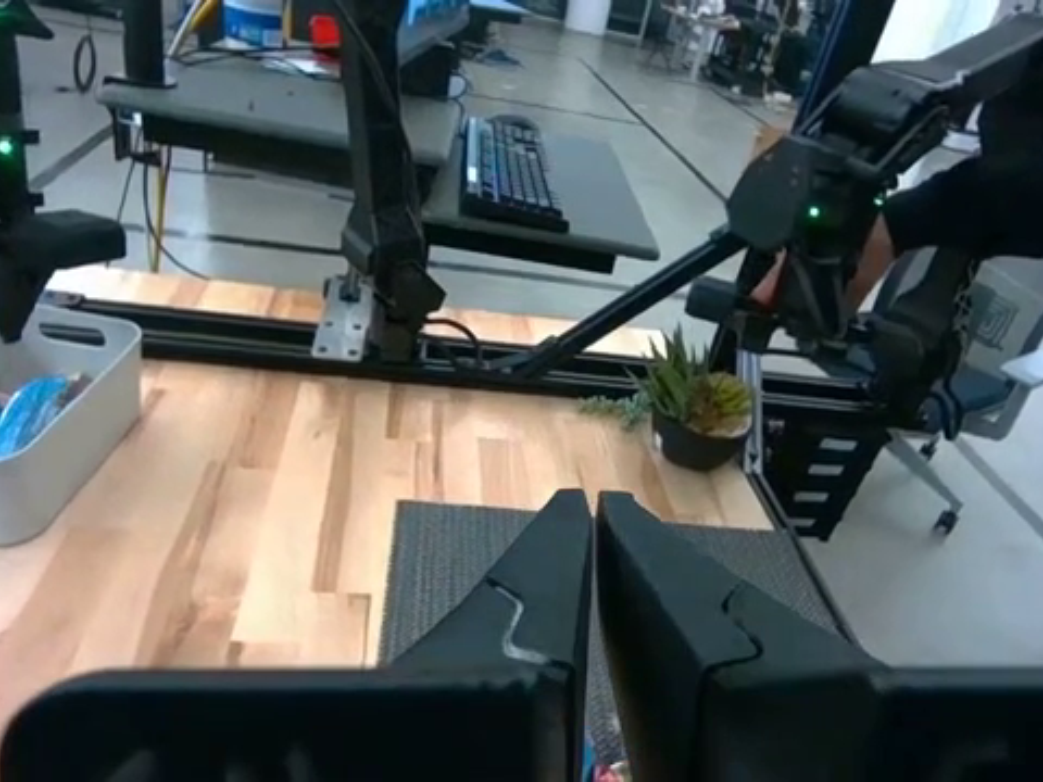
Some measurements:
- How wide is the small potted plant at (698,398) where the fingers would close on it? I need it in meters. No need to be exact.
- approx. 0.11 meters
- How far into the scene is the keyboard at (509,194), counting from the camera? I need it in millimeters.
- approx. 1032 millimeters
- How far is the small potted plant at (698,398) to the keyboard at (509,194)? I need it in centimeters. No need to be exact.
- approx. 50 centimeters
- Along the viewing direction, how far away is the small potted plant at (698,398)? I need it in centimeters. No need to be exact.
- approx. 68 centimeters
